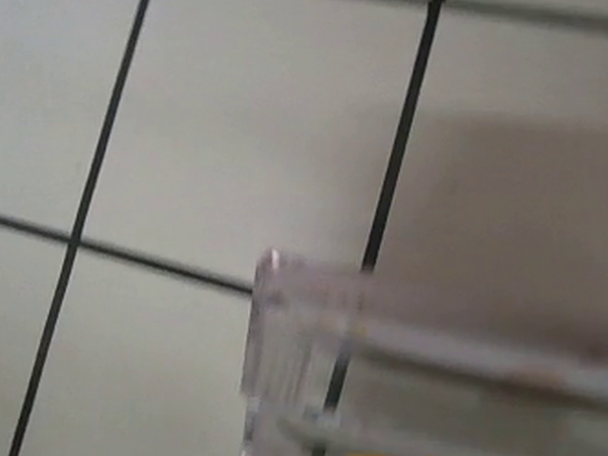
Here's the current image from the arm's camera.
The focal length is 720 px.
Distance of the surface at x=457, y=203 from the lens?
1: 331 mm 2: 209 mm
2: 209 mm
Distance of the surface at x=229, y=303 relative to the box located at x=530, y=407?
1: 148 mm 2: 93 mm 3: 236 mm
2: 93 mm
What's the range from the camera to the box located at x=530, y=407?
1: 26 mm 2: 194 mm 3: 51 mm 4: 100 mm
2: 194 mm
Judging from the image, how far is the surface at x=117, y=261 from the surface at x=232, y=385?
1: 57 mm 2: 28 mm
1: 57 mm
What depth does the camera see the surface at x=31, y=352 at?
1: 130 mm 2: 242 mm
2: 242 mm
The surface at x=117, y=261 — depth?
1: 136 mm 2: 238 mm
2: 238 mm
